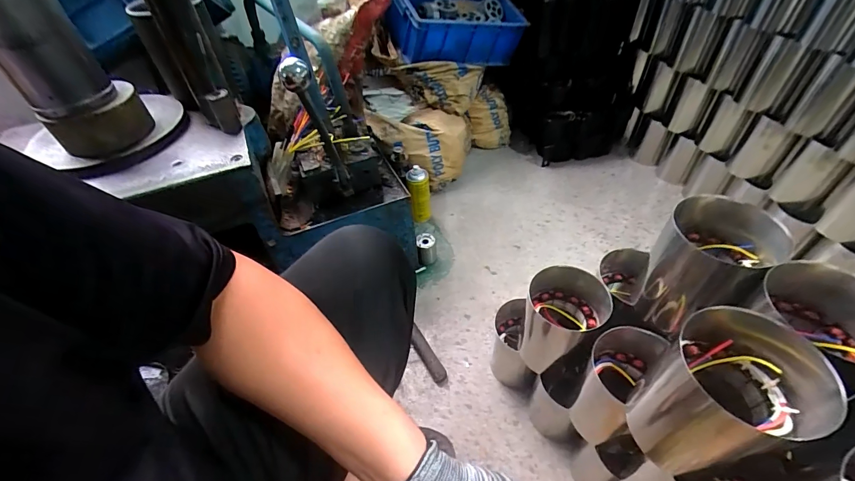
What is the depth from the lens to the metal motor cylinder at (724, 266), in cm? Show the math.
Edges: (642, 320), (762, 209)
Physical size across the view ≈ 22.1 cm
Size in pixels = √((762 − 642)² + (320 − 209)²) = 163 px
Focal length ≈ 380 px
Depth = focal length × physical size / size in pixels = 380 × 22.1 / 163 = 51.5 cm
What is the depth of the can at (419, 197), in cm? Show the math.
Edges: (415, 164), (423, 222)
Physical size across the view ≈ 17.0 cm
Size in pixels = √((423 − 415)² + (222 − 164)²) = 59 px
Depth = focal length × physical size / size in pixels = 380 × 17.0 / 59 = 109.5 cm
